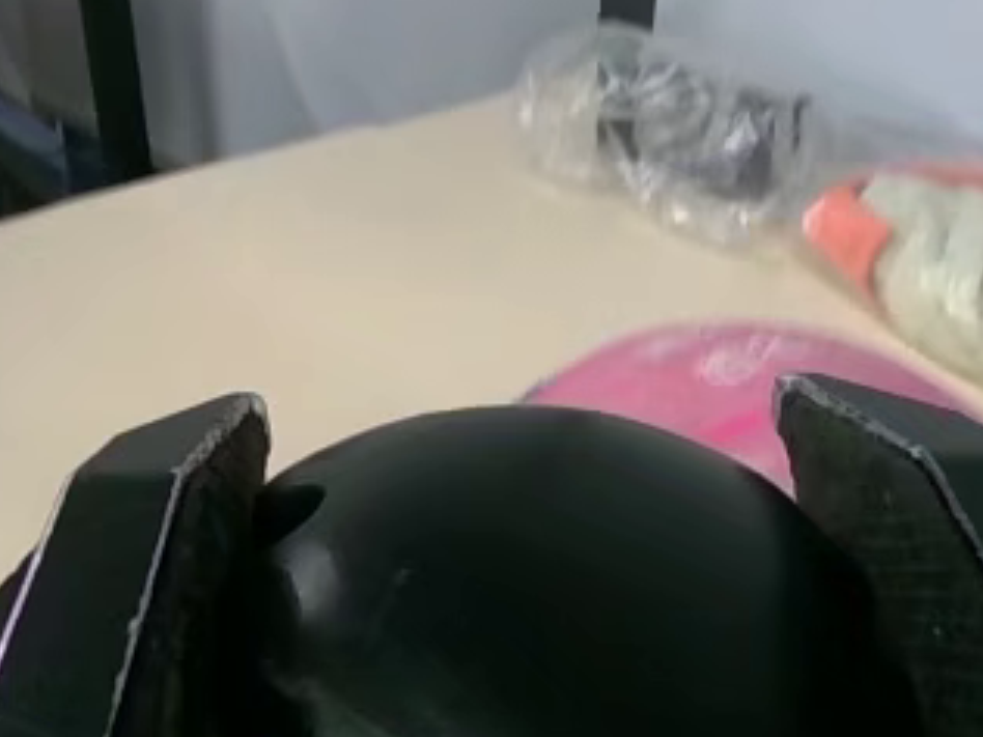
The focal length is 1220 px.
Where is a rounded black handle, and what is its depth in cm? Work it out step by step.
Position in the image: (530, 657)
Opposite edges: (234, 682), (894, 682)
Size in the image = 894 - 234 = 660 px
Physical size ≈ 4.2 cm
Distance from the camera = focal length · physical size / size in the image = 1220 · 4.2 / 660 = 7.8 cm
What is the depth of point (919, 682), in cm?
7.2
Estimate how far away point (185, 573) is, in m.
0.073
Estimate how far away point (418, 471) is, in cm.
8.4
